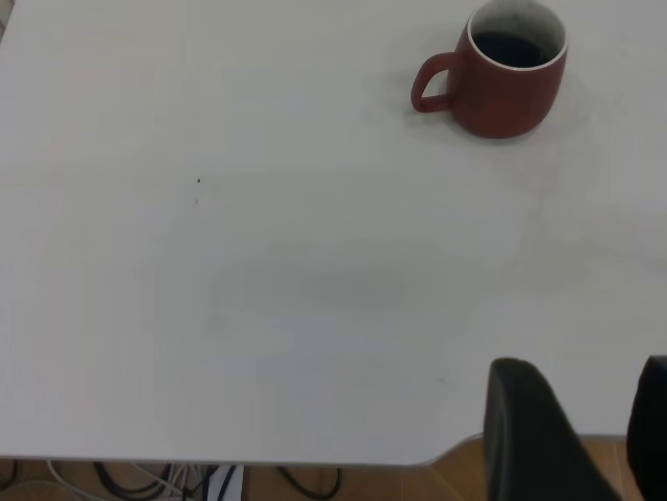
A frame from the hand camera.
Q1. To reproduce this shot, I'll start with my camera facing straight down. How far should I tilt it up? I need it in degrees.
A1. 26

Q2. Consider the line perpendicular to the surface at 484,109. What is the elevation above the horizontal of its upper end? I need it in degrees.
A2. 3

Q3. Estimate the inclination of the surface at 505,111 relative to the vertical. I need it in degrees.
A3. 3

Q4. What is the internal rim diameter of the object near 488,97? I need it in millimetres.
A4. 71

